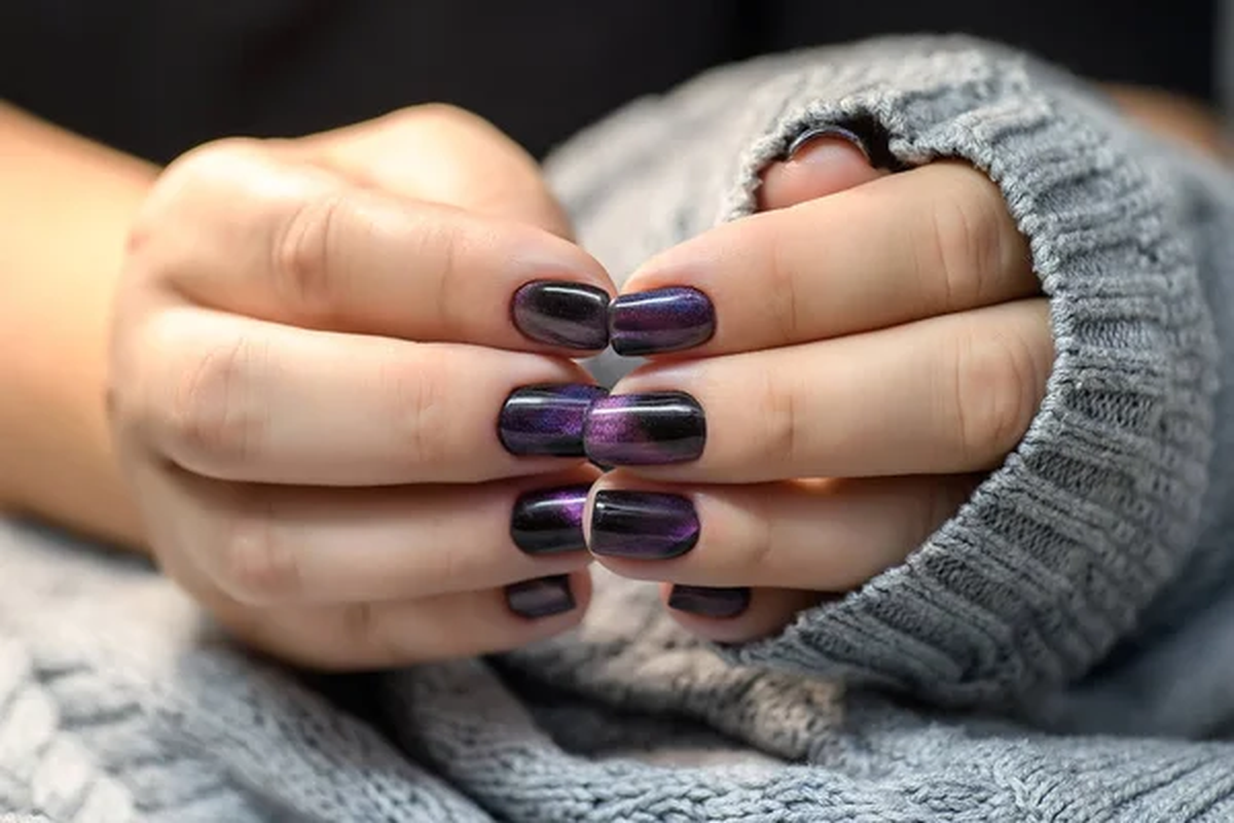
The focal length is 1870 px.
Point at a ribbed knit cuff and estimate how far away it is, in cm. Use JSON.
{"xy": [1093, 410], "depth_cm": 26.2}
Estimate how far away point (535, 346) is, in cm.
27.2
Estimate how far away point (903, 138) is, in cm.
26.7
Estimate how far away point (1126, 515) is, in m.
0.275
